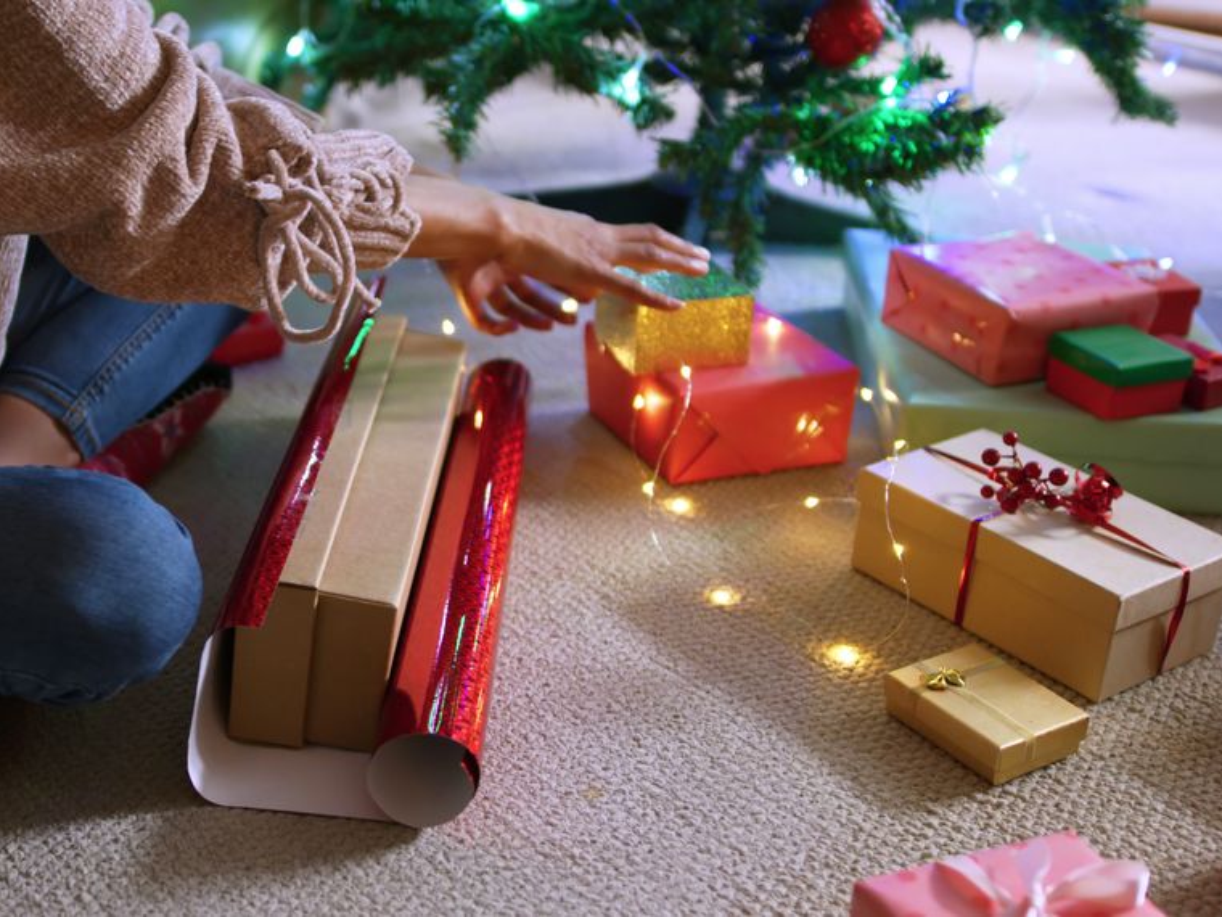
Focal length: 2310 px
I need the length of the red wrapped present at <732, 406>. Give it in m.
0.19
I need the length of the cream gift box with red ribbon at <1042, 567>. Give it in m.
0.24
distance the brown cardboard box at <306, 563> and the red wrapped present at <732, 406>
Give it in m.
0.44
